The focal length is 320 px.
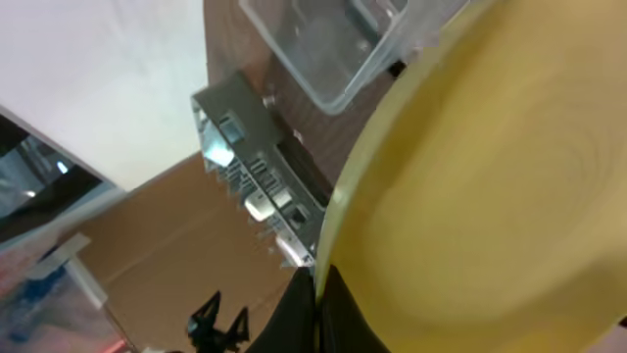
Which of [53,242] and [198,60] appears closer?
[198,60]

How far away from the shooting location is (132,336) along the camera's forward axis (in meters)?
1.051

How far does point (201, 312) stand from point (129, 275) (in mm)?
541

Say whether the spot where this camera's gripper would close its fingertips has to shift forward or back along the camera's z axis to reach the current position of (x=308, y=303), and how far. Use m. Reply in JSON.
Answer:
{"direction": "back", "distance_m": 0.025}

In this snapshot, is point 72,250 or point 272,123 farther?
point 72,250

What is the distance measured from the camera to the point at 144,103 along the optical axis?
0.720 metres

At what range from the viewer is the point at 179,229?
115.8cm

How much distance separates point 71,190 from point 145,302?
1.468ft

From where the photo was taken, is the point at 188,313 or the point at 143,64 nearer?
the point at 143,64

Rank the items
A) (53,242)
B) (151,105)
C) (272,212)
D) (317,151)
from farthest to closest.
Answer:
(53,242), (151,105), (272,212), (317,151)

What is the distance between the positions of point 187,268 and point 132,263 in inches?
7.25

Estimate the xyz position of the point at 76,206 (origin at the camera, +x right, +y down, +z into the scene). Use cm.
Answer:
(-78.3, 10.5, 105.5)

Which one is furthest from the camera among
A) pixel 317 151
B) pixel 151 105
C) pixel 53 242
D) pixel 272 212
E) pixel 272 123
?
pixel 53 242

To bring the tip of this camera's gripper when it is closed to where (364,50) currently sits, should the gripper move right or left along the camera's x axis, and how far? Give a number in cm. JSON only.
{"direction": "right", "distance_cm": 5.1}

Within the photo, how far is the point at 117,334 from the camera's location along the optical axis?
1.042 meters

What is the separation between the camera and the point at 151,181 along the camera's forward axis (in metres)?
1.168

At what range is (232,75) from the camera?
0.600 m

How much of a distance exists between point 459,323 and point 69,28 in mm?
574

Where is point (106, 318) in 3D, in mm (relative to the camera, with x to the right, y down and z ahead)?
(-679, 476, 1046)

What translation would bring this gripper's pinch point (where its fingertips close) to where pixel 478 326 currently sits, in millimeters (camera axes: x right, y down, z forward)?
(84, 40, 62)

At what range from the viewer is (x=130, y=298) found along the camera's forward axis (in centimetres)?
107.5

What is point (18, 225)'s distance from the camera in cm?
98.7

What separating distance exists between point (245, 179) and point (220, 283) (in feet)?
2.116

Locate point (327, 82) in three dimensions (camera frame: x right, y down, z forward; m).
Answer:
(0.012, -0.066, 0.227)

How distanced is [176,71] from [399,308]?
70.4cm

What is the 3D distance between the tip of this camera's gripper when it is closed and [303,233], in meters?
0.461

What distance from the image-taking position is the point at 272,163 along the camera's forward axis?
0.569 metres
